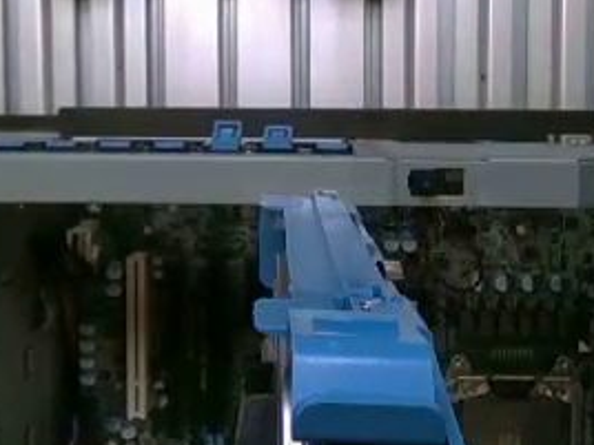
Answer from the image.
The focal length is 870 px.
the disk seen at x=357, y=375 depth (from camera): 10.6 cm
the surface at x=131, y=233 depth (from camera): 45.5 cm
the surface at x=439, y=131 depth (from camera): 45.7 cm
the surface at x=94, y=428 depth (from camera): 46.4 cm
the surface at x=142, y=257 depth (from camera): 44.6 cm
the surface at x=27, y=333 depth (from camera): 40.0 cm
